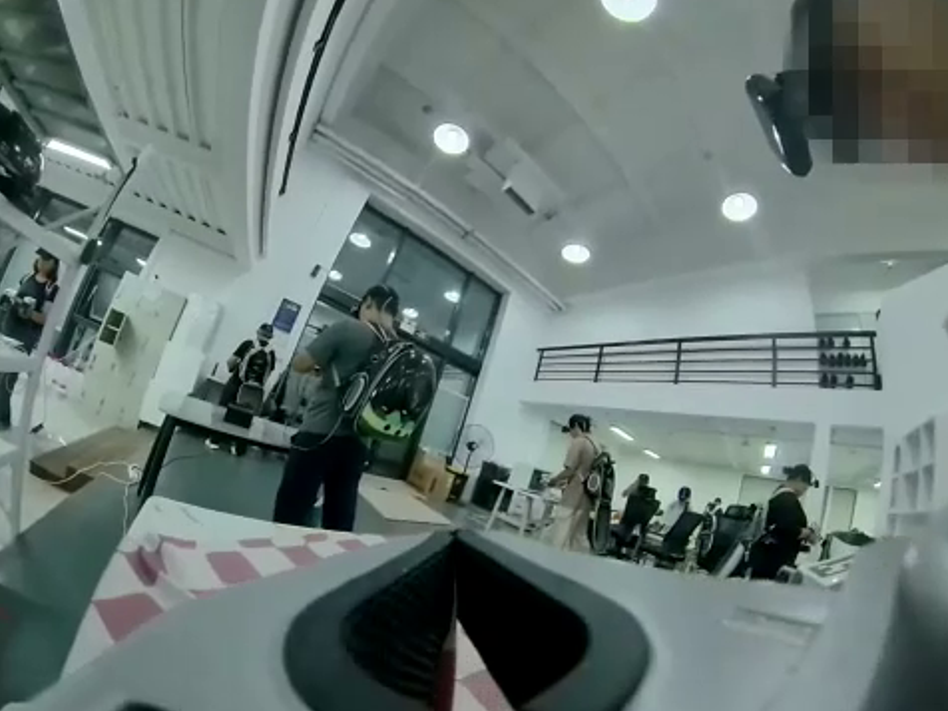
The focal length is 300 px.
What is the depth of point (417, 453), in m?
5.369
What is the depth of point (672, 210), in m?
3.858
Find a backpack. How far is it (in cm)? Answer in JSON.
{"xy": [387, 397], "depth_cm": 117.2}
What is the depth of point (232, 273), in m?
3.528
